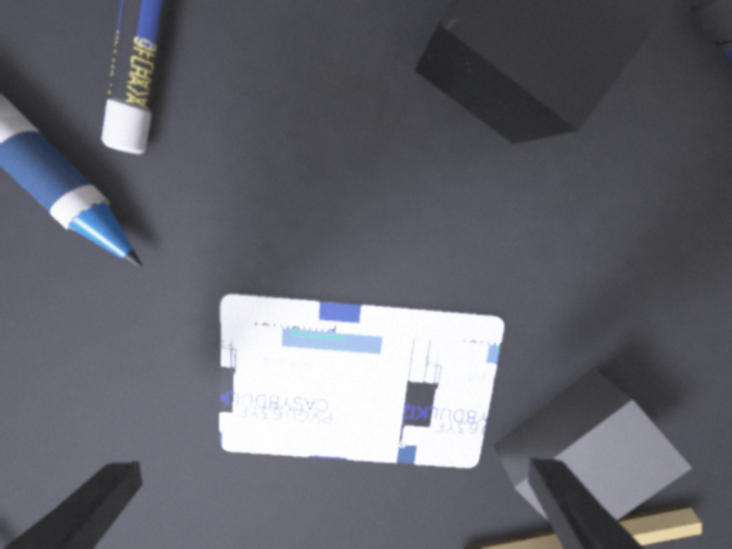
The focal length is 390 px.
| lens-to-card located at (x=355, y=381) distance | 125 millimeters. |
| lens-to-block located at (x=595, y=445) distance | 111 millimeters. |
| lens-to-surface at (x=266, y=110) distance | 106 millimeters. |
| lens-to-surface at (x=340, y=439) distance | 130 millimeters. |
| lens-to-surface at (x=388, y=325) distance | 121 millimeters. |
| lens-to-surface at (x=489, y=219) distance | 114 millimeters. |
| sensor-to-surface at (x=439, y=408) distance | 128 millimeters. |
